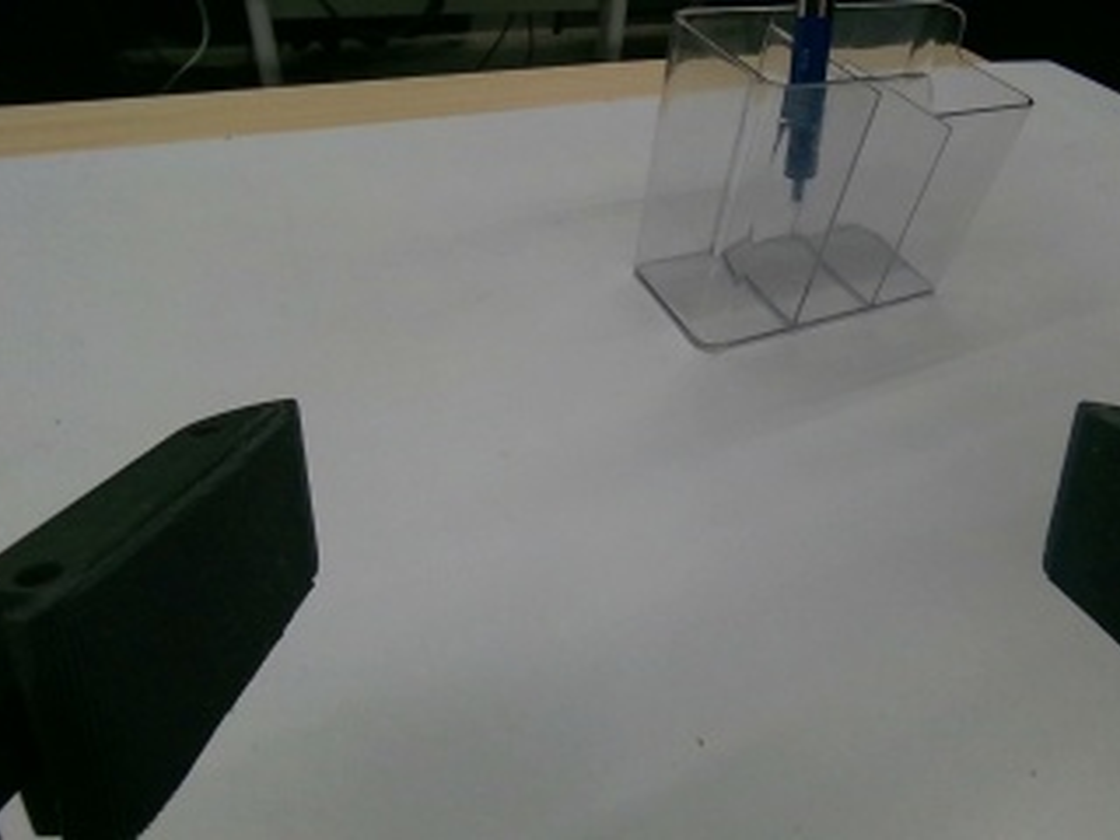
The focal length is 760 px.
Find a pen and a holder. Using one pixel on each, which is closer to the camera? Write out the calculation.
Pen: pixel (799, 106), depth ≈ 22.6 cm
Holder: pixel (834, 166), depth ≈ 25.0 cm
Depths: 22.6 < 25.0
Closer: pen
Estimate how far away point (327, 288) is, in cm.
28.5
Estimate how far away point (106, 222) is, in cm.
29.7
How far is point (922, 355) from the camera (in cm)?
30.3
